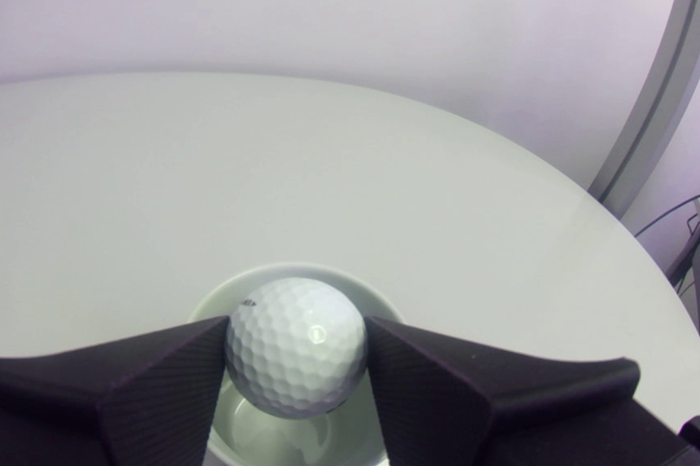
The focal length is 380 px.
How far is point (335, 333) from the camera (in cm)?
12.0
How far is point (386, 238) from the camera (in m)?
0.30
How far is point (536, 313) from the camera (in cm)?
25.6
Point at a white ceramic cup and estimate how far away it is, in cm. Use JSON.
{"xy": [317, 451], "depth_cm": 17.2}
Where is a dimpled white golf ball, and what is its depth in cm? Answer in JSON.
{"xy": [295, 339], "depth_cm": 11.6}
